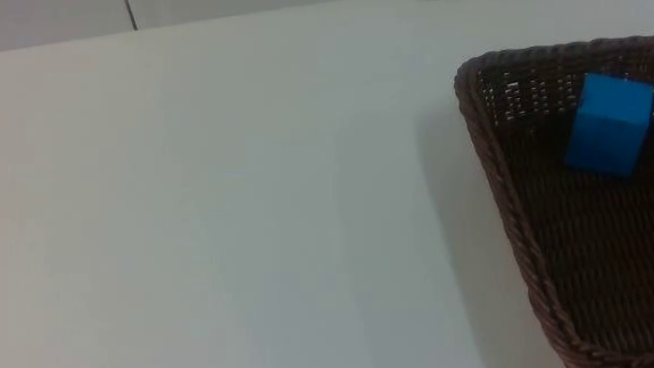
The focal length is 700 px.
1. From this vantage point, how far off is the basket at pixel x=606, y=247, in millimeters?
From where the picture was taken, the basket at pixel x=606, y=247 is about 497 mm away.
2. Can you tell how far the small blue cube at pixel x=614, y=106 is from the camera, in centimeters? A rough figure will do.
From where the picture was taken, the small blue cube at pixel x=614, y=106 is about 51 cm away.
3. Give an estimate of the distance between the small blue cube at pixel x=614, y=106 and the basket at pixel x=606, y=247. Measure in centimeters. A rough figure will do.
The straight-line distance between the small blue cube at pixel x=614, y=106 and the basket at pixel x=606, y=247 is 10 cm.
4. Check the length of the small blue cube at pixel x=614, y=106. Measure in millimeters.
Measured along its longest side, the small blue cube at pixel x=614, y=106 is about 68 mm.
